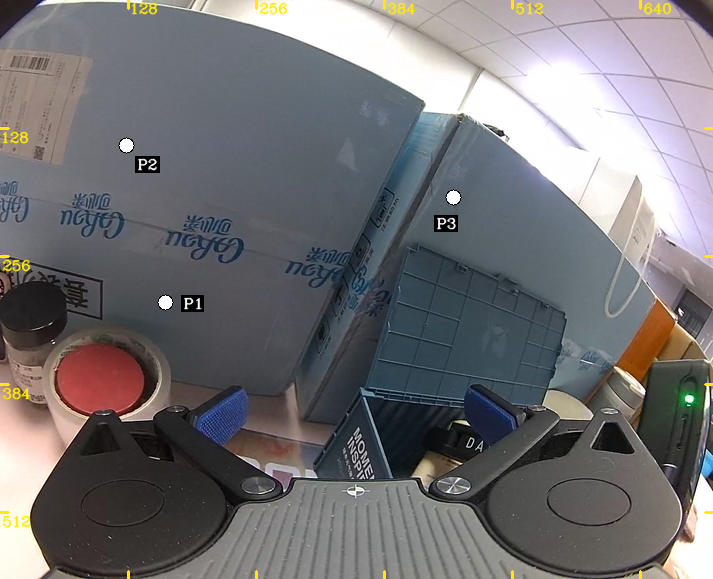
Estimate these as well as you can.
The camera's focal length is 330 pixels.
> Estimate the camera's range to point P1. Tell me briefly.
Looks like 214 mm.
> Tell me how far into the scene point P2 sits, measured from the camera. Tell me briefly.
I'd say 148 mm.
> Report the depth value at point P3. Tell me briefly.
Close to 201 mm.
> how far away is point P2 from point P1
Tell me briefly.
About 116 mm.
